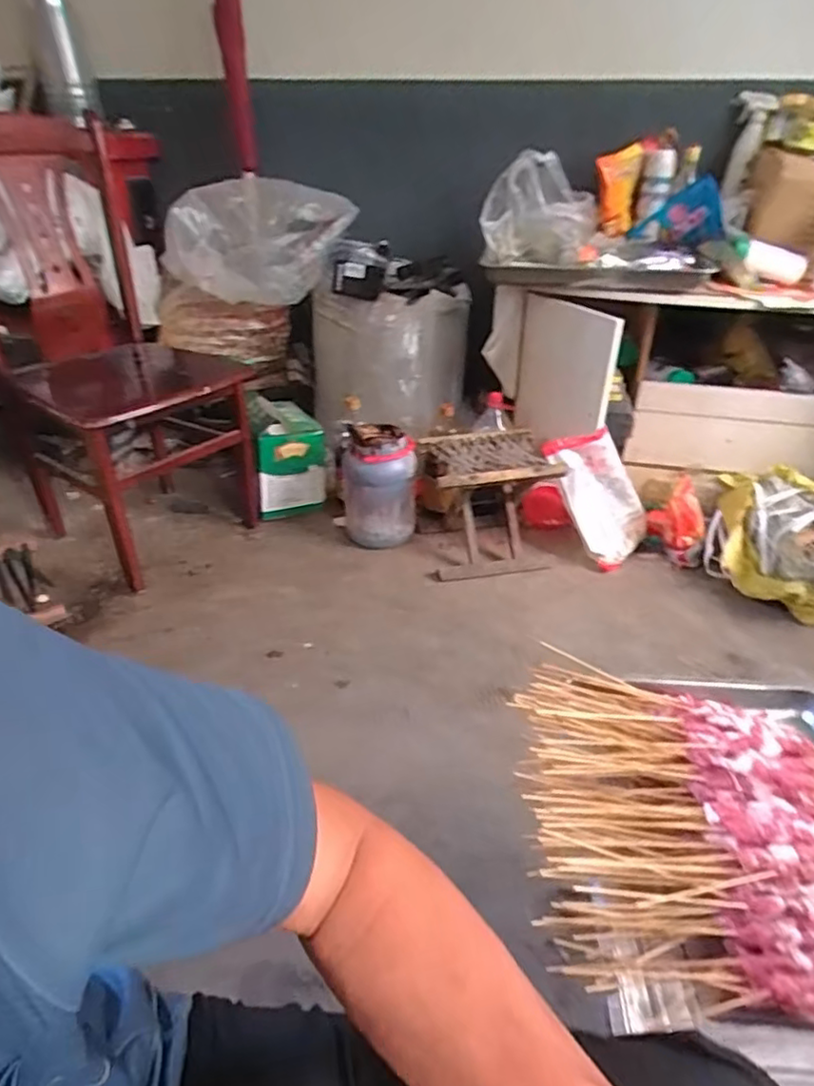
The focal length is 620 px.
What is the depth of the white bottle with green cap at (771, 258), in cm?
130.0
